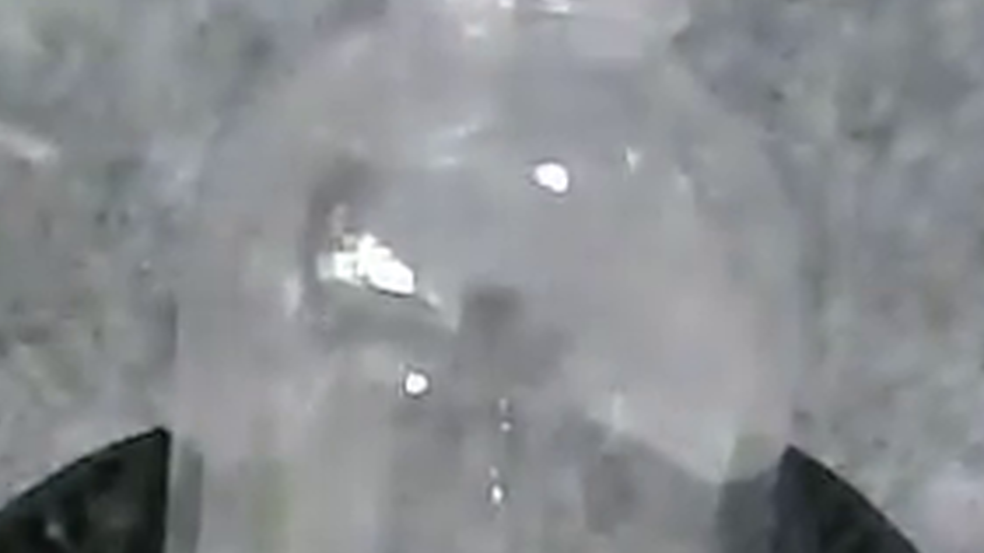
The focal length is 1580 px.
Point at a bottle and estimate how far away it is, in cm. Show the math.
Location: (492, 281)
Endpoints: (175, 425), (776, 462)
Apparent size = √((776 − 175)² + (462 − 425)²) = 602 px
True size ≈ 4.8 cm
Distance = focal length × true size ÷ apparent size = 1580 × 4.8 ÷ 602 = 12.6 cm
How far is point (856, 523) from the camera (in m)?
0.12
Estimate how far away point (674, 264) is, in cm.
12.1
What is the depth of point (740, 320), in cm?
12.4
